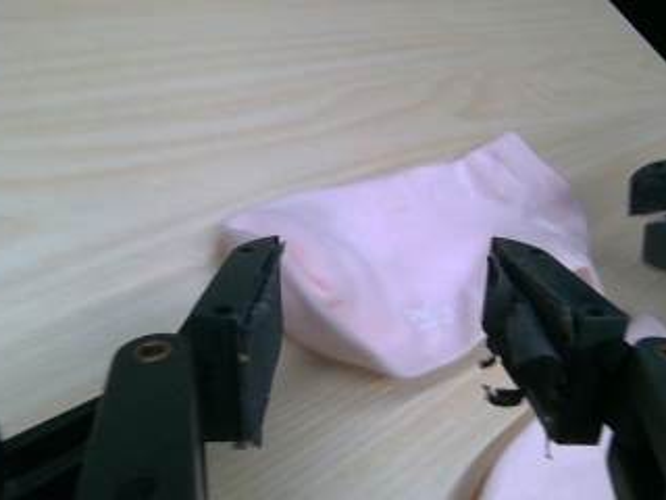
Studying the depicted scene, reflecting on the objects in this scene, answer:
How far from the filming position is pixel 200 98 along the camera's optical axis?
178 mm

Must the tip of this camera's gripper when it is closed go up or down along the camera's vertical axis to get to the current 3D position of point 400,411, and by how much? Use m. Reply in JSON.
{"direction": "down", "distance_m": 0.046}

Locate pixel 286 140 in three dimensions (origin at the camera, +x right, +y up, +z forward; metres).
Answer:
(-0.019, 0.045, 0.184)

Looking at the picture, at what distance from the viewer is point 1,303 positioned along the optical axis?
0.391 ft

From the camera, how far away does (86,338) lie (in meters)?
0.123

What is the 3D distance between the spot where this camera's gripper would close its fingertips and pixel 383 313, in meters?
0.042

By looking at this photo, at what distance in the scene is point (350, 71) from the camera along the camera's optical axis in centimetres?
22.2

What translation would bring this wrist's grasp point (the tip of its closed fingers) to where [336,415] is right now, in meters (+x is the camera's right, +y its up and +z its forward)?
(-0.012, -0.044, 0.025)

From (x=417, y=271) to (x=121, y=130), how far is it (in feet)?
0.383

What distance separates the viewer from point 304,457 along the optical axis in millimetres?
128

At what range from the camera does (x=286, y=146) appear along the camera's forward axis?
0.183 meters

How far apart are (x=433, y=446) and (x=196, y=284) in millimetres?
91

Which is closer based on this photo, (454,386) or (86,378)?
(86,378)

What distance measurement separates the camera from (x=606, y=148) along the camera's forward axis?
283 millimetres

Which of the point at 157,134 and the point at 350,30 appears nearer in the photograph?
the point at 157,134

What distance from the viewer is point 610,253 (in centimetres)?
22.9

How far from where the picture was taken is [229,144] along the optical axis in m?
0.172

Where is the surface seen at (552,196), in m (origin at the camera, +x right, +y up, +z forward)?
(0.111, 0.027, 0.224)

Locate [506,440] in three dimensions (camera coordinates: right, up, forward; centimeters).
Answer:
(6.0, -6.6, 15.4)

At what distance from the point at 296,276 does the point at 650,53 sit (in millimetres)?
465

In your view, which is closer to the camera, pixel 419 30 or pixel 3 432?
pixel 3 432

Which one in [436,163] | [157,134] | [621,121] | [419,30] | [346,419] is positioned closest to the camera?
[346,419]

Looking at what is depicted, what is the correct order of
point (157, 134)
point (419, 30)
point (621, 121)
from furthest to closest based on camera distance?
1. point (621, 121)
2. point (419, 30)
3. point (157, 134)

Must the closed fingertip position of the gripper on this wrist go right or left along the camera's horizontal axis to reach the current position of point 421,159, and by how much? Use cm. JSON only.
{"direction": "right", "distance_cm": 2.8}

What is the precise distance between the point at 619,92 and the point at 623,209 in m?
0.138

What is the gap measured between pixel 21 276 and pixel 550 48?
0.357m

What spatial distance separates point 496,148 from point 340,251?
0.119 m
